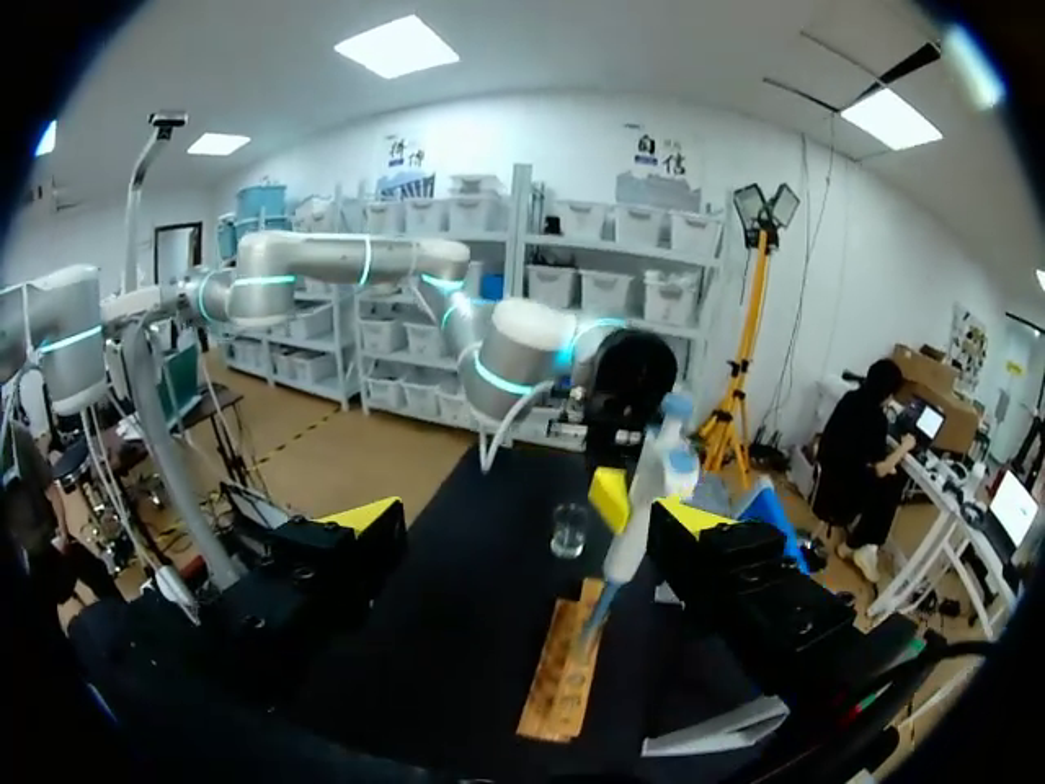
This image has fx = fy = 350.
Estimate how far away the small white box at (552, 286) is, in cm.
201.2
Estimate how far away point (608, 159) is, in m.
1.988
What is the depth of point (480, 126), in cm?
209.0
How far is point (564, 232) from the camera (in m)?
1.849
